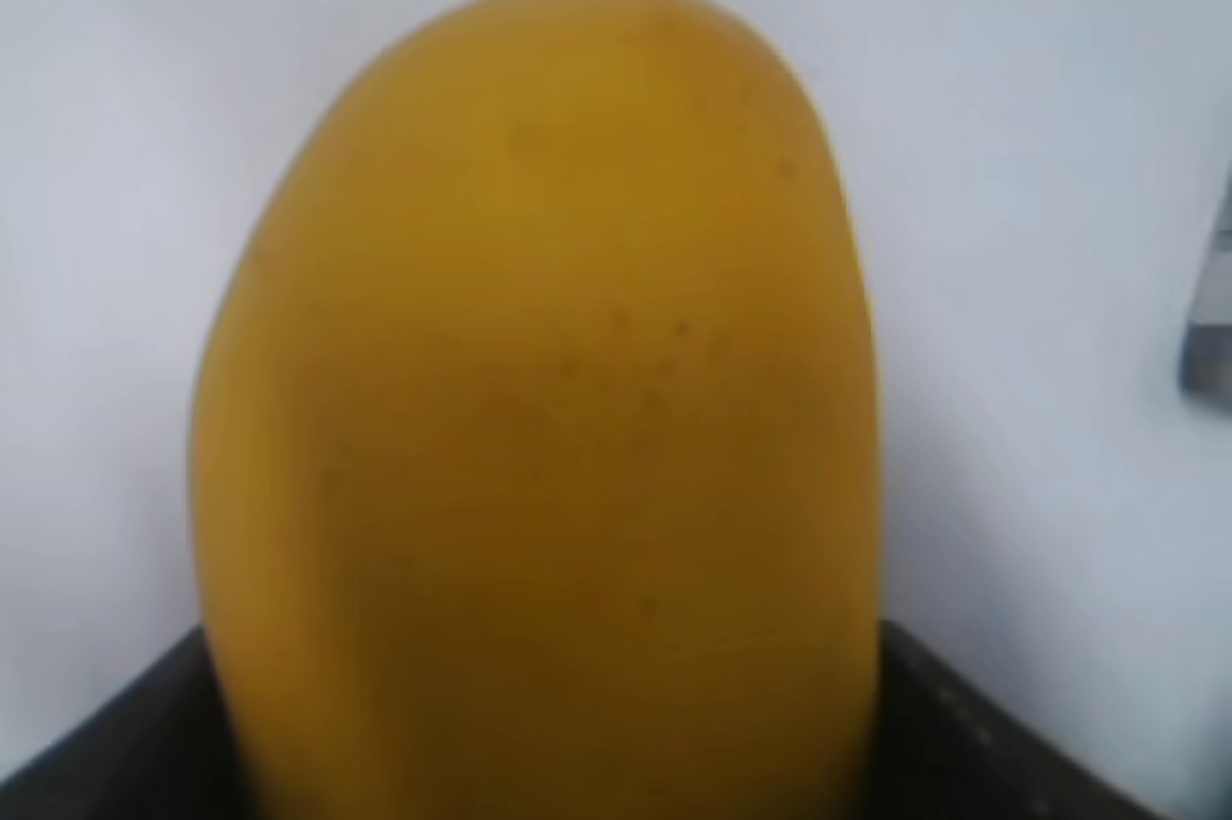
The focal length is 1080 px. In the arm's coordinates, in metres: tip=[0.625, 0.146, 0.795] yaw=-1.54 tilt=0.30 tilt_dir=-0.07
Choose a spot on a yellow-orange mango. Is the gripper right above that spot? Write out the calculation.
Yellow-orange mango: at (546, 468)
Where the gripper would land: (553, 701)
Offset right in the image ≈ -0.002 m
Offset up in the image ≈ 0.029 m
Image right, in the arm's axes = (cos(yaw), sin(yaw)) = (cos(-1.54), sin(-1.54)) = (0.031, -1.000)
Image up, in the arm's axes = (-sin(yaw), cos(yaw)) = (1.000, 0.031)
Move = offset right * image right + offset up * image up = -0.002 * (0.031, -1.000) + 0.029 * (1.000, 0.031) = (0.029, 0.003) m
New position = tip + move = (0.625, 0.146) + (0.029, 0.003) = (0.654, 0.149) m
Length of the move = sqrt(0.029^2 + 0.003^2) = 0.029 m
Lined up (within 0.02 m)? 0.029 >= 0.02, so no
